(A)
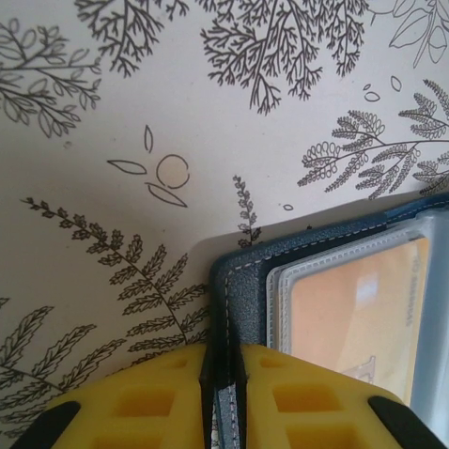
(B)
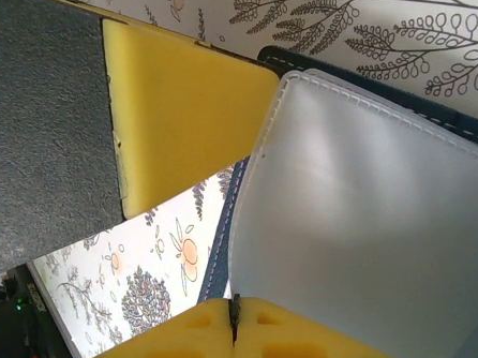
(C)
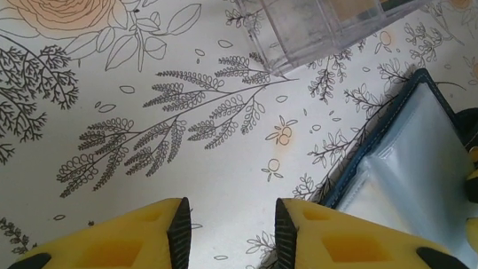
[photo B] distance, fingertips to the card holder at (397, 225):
0.042 m
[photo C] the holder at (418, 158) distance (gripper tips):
0.135 m
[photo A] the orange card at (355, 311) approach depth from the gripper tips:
0.013 m
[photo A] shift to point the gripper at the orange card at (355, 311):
right 0.037 m, up 0.006 m
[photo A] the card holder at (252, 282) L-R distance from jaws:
right 0.007 m
